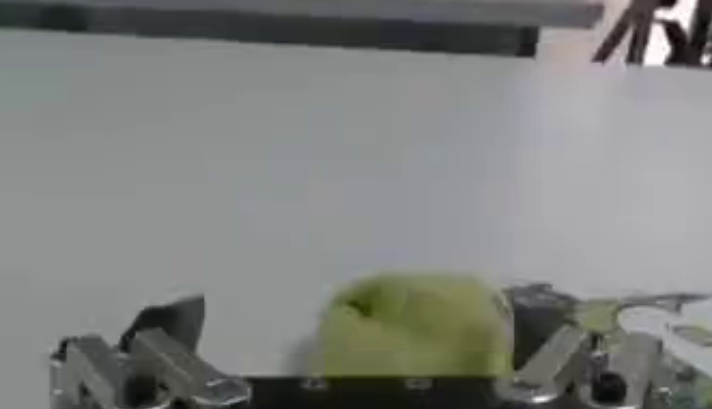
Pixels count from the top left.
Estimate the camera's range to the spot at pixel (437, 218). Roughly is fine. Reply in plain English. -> The distance between the lens and the spot at pixel (437, 218) is 15 inches.
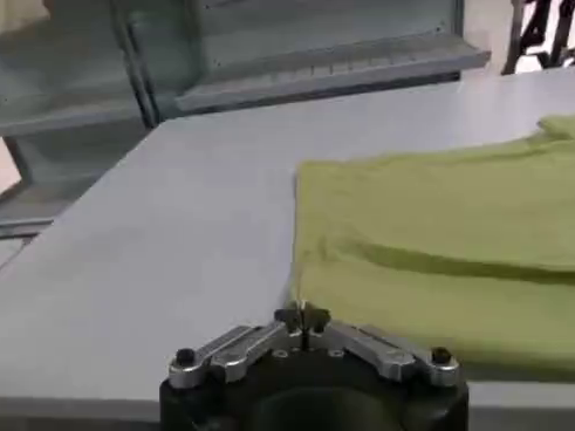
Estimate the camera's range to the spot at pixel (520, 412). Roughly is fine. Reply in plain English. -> The distance between the lens and the spot at pixel (520, 412) is 8 inches.
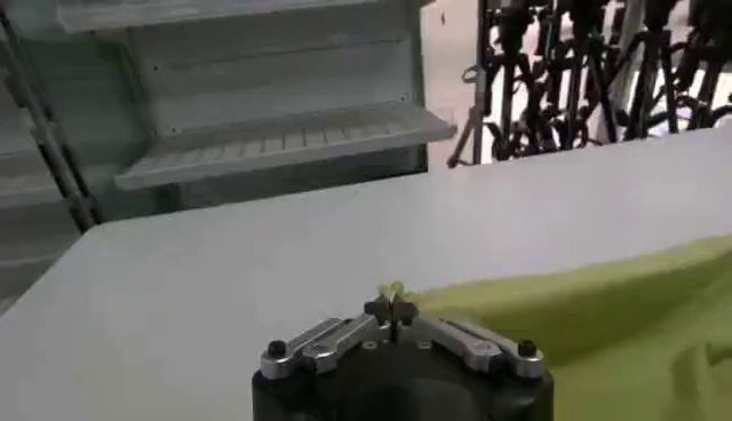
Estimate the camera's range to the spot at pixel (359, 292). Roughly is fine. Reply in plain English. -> The distance between the lens and the spot at pixel (359, 292) is 14 inches.
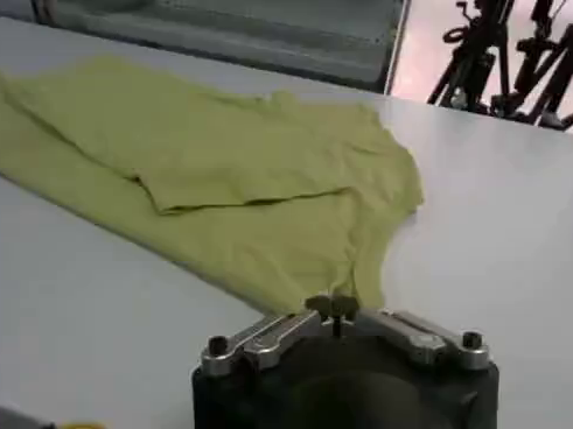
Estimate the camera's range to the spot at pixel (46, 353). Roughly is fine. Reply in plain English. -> The distance between the lens and the spot at pixel (46, 353) is 8 inches.
